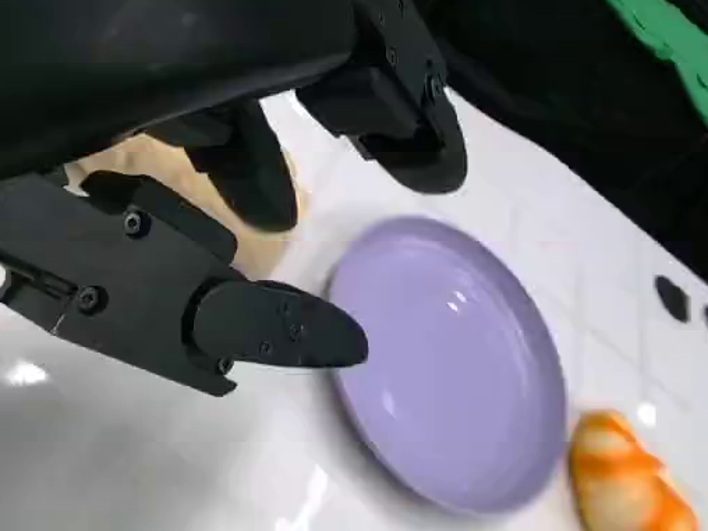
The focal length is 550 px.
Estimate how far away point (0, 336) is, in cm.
24.6
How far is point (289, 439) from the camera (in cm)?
29.3
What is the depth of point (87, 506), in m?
0.230
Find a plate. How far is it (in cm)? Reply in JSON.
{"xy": [457, 399], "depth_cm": 36.4}
